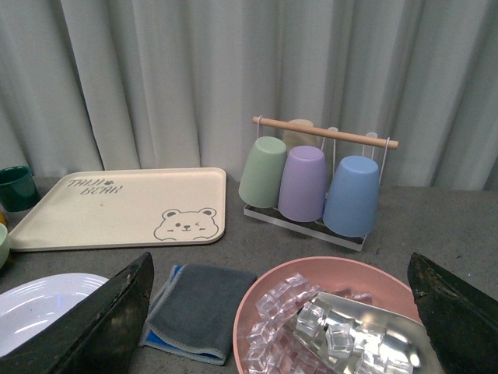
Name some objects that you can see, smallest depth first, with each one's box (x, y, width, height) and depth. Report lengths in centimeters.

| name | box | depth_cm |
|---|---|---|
| clear ice cube | [353, 324, 31, 31] | 28.8 |
| clear ice cube | [244, 346, 24, 27] | 29.2 |
| clear ice cube | [326, 323, 27, 35] | 29.5 |
| clear ice cube | [296, 302, 28, 35] | 31.4 |
| clear ice cube | [246, 321, 30, 24] | 31.6 |
| clear ice cube | [256, 294, 26, 29] | 33.0 |
| pink round tray | [233, 256, 188, 118] | 33.6 |
| clear ice cube | [268, 282, 28, 29] | 34.2 |
| clear ice cube | [286, 273, 24, 29] | 35.1 |
| dark gray cloth | [141, 264, 116, 101] | 39.3 |
| white plate | [0, 273, 107, 84] | 39.7 |
| blue cup | [323, 156, 57, 82] | 44.0 |
| purple cup | [278, 146, 49, 76] | 46.9 |
| green cup | [0, 224, 10, 44] | 47.6 |
| green cup | [239, 136, 48, 72] | 51.6 |
| cup drying rack | [244, 116, 154, 136] | 54.6 |
| green cup | [0, 166, 40, 46] | 61.6 |
| cream bear tray | [10, 168, 216, 84] | 62.8 |

